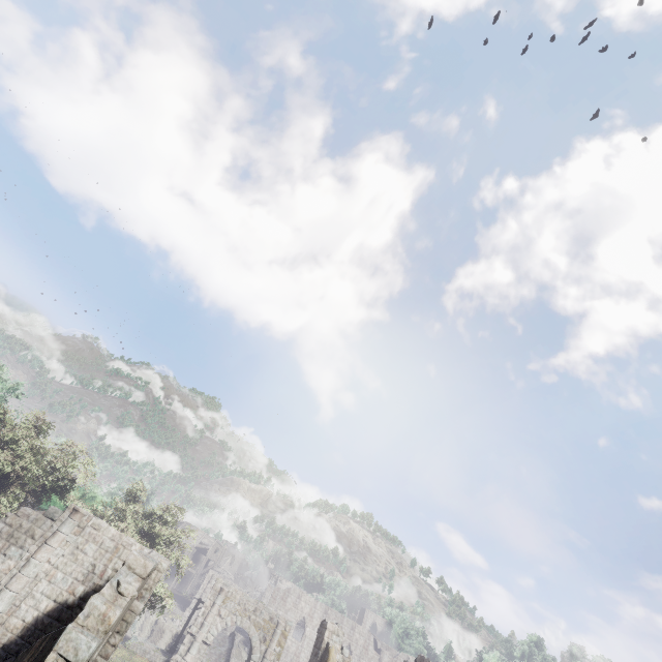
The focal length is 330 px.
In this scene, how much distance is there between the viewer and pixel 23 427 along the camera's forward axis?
2197 cm

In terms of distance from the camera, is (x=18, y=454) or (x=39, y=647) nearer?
(x=39, y=647)

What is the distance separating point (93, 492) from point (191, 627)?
13588 mm

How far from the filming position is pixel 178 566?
954 inches

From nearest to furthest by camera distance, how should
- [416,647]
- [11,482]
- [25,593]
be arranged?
[25,593], [11,482], [416,647]

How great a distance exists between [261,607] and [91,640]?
91.5ft

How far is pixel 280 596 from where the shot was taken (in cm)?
5447

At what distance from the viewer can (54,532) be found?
1625cm

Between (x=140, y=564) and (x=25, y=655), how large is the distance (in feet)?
11.4

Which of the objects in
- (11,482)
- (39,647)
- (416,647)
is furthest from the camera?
(416,647)

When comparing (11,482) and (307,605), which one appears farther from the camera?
(307,605)

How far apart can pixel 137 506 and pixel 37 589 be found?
799 centimetres

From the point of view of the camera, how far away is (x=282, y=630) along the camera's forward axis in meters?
28.2

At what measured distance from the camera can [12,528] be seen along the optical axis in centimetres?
1605

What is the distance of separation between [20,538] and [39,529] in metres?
0.74

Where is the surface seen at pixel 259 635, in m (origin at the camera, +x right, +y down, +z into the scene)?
(-6.01, 25.47, 27.67)

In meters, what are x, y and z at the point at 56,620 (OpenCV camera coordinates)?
(-12.47, 13.13, 15.03)

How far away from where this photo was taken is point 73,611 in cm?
1535

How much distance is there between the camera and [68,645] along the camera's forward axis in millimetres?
6891

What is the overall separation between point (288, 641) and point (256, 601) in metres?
33.4

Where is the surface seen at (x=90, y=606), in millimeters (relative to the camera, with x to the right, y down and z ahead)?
(-5492, 6295, 7559)

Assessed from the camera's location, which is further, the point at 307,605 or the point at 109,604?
the point at 307,605

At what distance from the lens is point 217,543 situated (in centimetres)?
6488
